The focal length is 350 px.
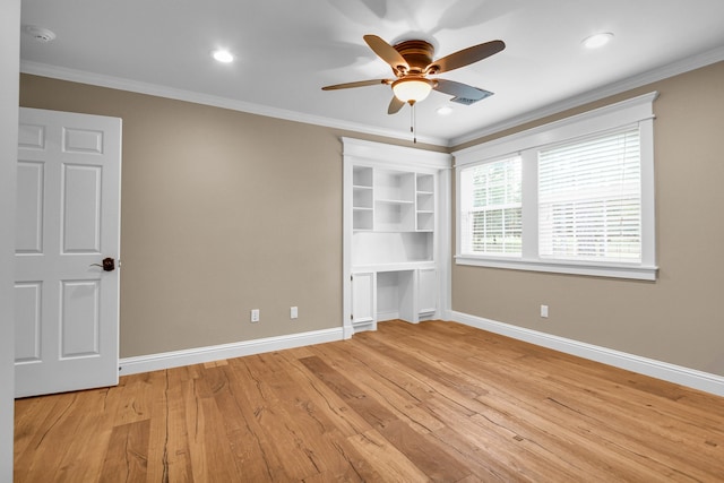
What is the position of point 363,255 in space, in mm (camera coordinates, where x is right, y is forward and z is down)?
(24, 4934, 191)

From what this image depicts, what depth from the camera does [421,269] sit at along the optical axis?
5.04 metres

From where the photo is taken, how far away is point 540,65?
9.62 ft

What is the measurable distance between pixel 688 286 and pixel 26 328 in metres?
5.23

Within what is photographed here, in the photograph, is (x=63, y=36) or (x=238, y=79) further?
(x=238, y=79)

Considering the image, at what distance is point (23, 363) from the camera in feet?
8.70

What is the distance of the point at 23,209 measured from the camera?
2668mm

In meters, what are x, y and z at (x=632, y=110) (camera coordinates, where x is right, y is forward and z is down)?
(2.46, 3.18, -1.19)

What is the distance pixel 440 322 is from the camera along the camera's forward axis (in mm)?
5008

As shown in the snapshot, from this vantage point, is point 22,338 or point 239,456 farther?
point 22,338

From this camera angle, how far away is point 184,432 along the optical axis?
87.0 inches

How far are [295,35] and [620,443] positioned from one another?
3.33m

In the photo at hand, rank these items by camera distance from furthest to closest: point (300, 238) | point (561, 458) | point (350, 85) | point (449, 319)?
point (449, 319), point (300, 238), point (350, 85), point (561, 458)

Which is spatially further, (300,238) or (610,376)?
(300,238)

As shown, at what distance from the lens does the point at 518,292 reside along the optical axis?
4203 millimetres

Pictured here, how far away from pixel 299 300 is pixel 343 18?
2786mm

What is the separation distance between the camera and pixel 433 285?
5.16 m

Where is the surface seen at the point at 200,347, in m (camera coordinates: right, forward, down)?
(-1.59, 3.45, 1.05)

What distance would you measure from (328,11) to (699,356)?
3.79m

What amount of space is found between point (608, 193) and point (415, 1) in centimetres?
259

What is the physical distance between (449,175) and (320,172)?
2.07m

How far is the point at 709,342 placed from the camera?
274 cm

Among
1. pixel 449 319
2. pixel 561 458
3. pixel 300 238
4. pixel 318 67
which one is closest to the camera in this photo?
pixel 561 458
